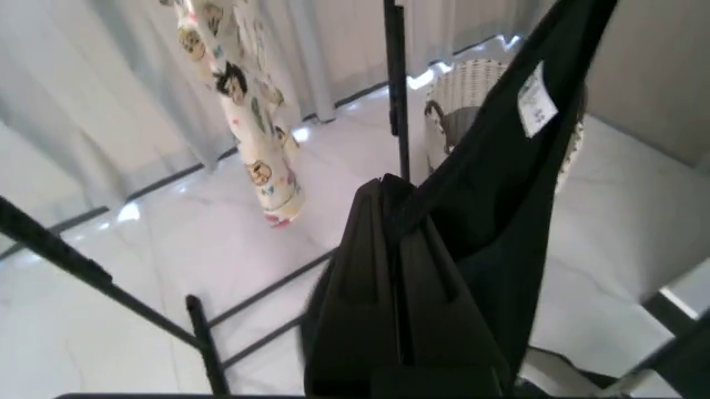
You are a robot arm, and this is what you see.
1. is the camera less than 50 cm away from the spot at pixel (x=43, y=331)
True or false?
False.
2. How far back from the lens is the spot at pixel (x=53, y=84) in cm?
110.6 cm.
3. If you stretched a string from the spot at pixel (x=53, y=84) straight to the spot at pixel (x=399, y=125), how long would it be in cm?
109.5 cm.
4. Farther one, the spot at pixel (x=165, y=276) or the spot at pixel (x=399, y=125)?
The spot at pixel (x=165, y=276).
